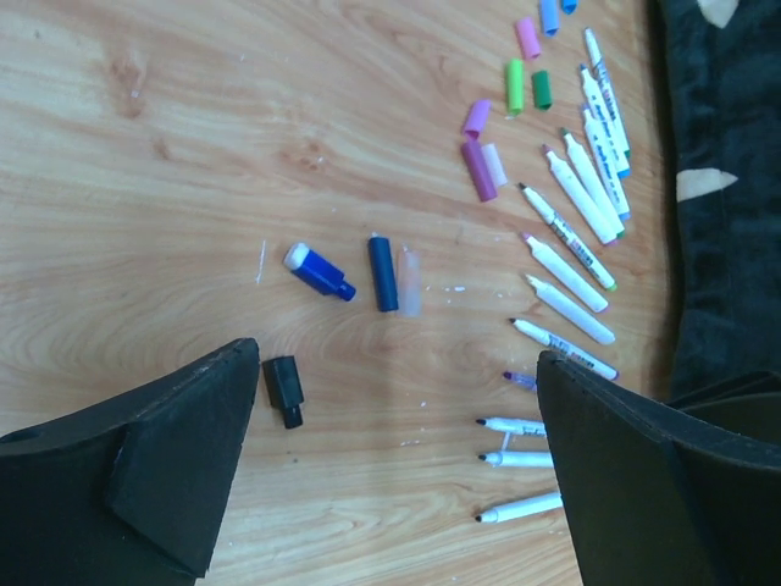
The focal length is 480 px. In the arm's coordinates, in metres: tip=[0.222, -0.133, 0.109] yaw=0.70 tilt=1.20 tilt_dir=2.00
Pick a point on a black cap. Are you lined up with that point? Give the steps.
Black cap: at (283, 388)
Going straight down, the gripper lands at: (283, 373)
Offset right in the picture ≈ 0.001 m
Offset up in the picture ≈ -0.008 m
Picture right, in the arm's axes = (cos(yaw), sin(yaw)) = (cos(0.70), sin(0.70)) = (0.765, 0.644)
Picture up, in the arm's axes = (-sin(yaw), cos(yaw)) = (-0.644, 0.765)
Move = offset right × picture right + offset up × picture up = 0.001 × (0.765, 0.644) + (-0.008) × (-0.644, 0.765) = (0.006, -0.005) m
Target = tip + move = (0.222, -0.133) + (0.006, -0.005) = (0.228, -0.138) m
Distance to move = √(0.006² + (-0.005)²) = 0.008 m
Lined up (within 0.02 m)? 0.008 < 0.02, so yes
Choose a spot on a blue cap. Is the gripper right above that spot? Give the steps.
Blue cap: at (320, 272)
Going straight down, the gripper lands at: (283, 373)
Offset right in the picture ≈ 0.014 m
Offset up in the picture ≈ 0.051 m
Picture right, in the arm's axes = (cos(yaw), sin(yaw)) = (cos(0.70), sin(0.70)) = (0.765, 0.644)
Picture up, in the arm's axes = (-sin(yaw), cos(yaw)) = (-0.644, 0.765)
Move = offset right × picture right + offset up × picture up = 0.014 × (0.765, 0.644) + 0.051 × (-0.644, 0.765) = (-0.022, 0.048) m
Target = tip + move = (0.222, -0.133) + (-0.022, 0.048) = (0.200, -0.085) m
Distance to move = √((-0.022)² + 0.048²) = 0.053 m
Lined up (within 0.02 m)? 0.053 ≥ 0.02, so no
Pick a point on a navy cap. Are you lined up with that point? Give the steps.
Navy cap: at (385, 272)
Going straight down, the gripper lands at: (283, 373)
Offset right in the picture ≈ 0.055 m
Offset up in the picture ≈ 0.059 m
Picture right, in the arm's axes = (cos(yaw), sin(yaw)) = (cos(0.70), sin(0.70)) = (0.765, 0.644)
Picture up, in the arm's axes = (-sin(yaw), cos(yaw)) = (-0.644, 0.765)
Move = offset right × picture right + offset up × picture up = 0.055 × (0.765, 0.644) + 0.059 × (-0.644, 0.765) = (0.004, 0.081) m
Target = tip + move = (0.222, -0.133) + (0.004, 0.081) = (0.226, -0.052) m
Distance to move = √(0.004² + 0.081²) = 0.081 m
Lined up (within 0.02 m)? 0.081 ≥ 0.02, so no
